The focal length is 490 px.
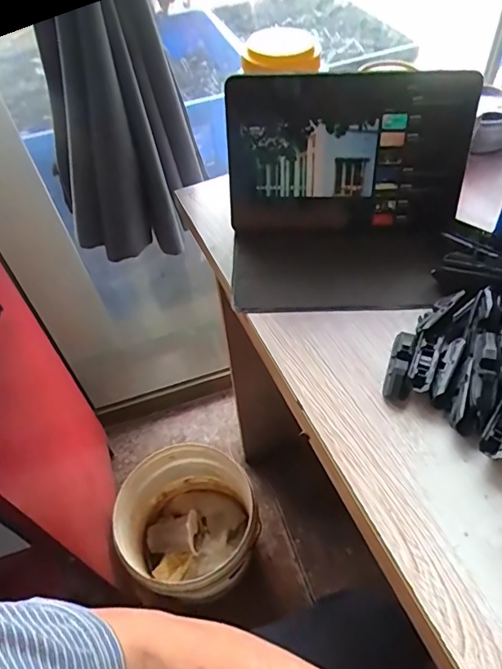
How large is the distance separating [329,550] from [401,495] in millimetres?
742

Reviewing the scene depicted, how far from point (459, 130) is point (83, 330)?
105.3cm

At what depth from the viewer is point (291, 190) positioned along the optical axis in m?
0.561

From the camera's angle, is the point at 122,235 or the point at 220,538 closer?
the point at 122,235

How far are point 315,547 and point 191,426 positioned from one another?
17.08 inches

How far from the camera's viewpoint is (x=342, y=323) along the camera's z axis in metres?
0.499

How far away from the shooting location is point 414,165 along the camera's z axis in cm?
52.8

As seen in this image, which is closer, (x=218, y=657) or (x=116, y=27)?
(x=218, y=657)

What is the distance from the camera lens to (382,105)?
0.500 meters

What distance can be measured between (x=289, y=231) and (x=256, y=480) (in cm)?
76.0

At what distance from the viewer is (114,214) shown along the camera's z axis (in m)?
0.666

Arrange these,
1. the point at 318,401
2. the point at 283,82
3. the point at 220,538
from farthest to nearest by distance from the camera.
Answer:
the point at 220,538 > the point at 283,82 > the point at 318,401

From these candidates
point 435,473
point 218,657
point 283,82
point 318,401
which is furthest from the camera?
point 283,82

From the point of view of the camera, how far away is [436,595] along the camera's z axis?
1.123ft

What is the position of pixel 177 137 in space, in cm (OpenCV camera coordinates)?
(-10.5, -28.3, 70.6)

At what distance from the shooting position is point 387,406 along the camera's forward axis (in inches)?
17.16

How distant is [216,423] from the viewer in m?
1.294

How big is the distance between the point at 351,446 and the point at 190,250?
2.483ft

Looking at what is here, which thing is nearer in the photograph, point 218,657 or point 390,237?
point 218,657

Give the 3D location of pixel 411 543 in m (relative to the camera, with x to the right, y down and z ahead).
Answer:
(0.119, 0.155, 0.364)

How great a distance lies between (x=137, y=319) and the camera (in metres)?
1.272

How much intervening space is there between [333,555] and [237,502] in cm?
23.5

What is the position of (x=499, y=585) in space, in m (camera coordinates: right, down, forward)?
(0.174, 0.176, 0.343)
